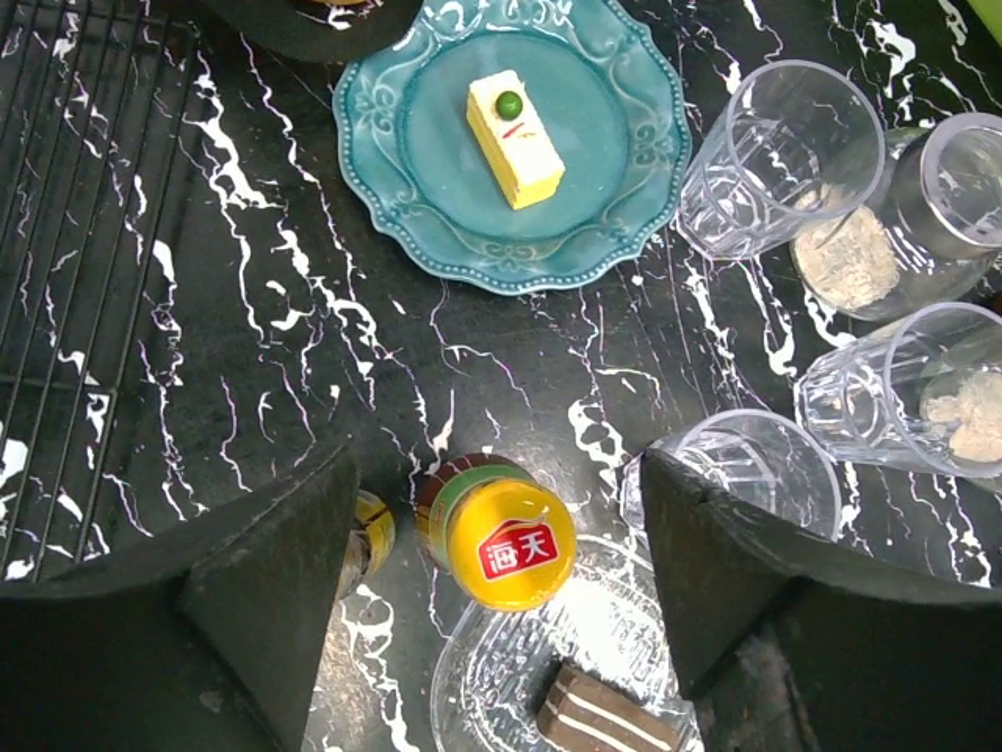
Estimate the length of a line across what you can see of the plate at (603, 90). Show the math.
True size ≈ 20.3 cm
Edge pixels: (338, 147), (689, 147)
Size in pixels = 689 - 338 = 351 px
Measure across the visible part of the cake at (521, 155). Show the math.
True size ≈ 7.2 cm
Edge pixels: (483, 78), (543, 200)
Size in pixels = sqrt((543 - 483)^2 + (200 - 78)^2) = 136 px
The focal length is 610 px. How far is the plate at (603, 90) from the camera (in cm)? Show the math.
Distance = focal length * true size / size in pixels = 610 * 20.3 / 351 = 35.3 cm
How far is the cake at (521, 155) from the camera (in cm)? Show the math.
Distance = focal length * true size / size in pixels = 610 * 7.2 / 136 = 32.3 cm
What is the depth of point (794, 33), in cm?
41.0
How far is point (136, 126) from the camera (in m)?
0.35
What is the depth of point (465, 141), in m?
0.36
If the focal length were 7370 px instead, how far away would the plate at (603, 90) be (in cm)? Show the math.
Distance = focal length * true size / size in pixels = 7370 * 20.3 / 351 = 426.2 cm
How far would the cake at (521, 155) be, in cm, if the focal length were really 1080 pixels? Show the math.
Distance = focal length * true size / size in pixels = 1080 * 7.2 / 136 = 57.2 cm
